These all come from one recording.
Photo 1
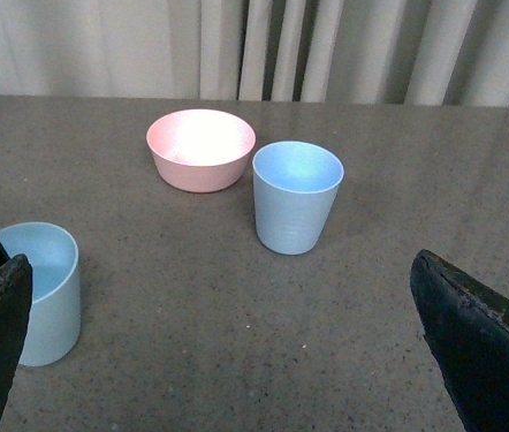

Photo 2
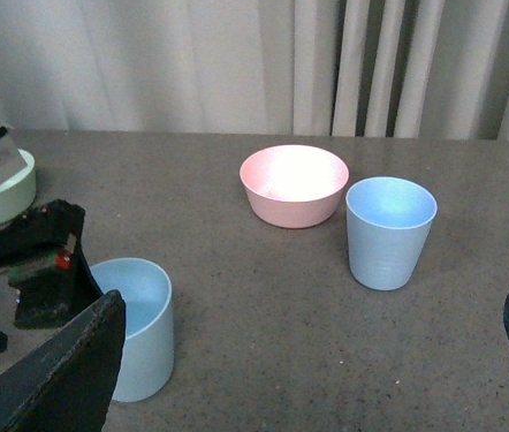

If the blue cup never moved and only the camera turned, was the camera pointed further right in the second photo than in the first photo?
no
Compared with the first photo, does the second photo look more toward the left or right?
left
